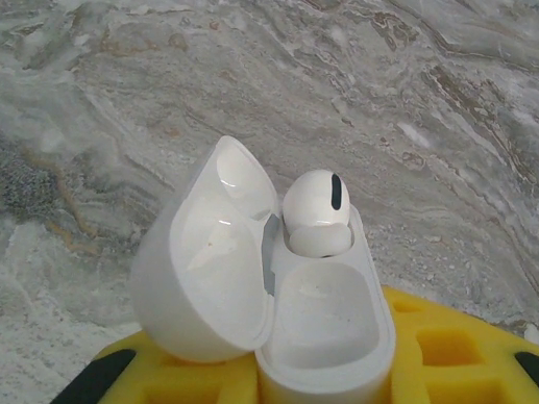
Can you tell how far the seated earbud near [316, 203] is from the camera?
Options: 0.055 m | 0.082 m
0.082 m
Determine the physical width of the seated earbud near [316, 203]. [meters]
0.014 m
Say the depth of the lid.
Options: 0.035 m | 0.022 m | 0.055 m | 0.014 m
0.055 m
